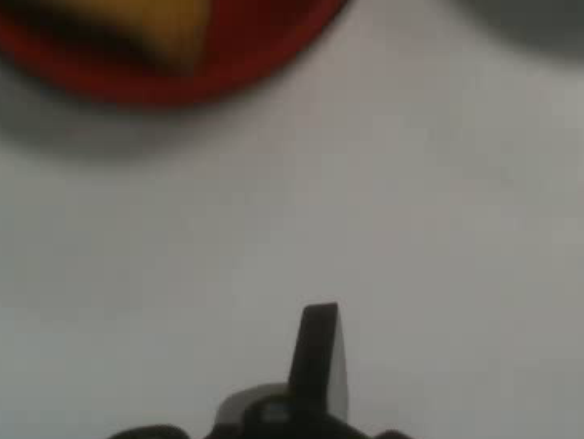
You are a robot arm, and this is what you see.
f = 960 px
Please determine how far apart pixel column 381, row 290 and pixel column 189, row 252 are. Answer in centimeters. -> 7.1 cm
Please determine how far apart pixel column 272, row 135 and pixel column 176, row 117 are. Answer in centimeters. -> 3.6 cm
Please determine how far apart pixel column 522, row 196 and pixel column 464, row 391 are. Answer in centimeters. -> 7.5 cm
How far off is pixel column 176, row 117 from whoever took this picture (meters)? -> 0.358 m
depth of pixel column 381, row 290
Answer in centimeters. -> 35.6 cm
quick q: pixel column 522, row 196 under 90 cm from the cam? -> yes
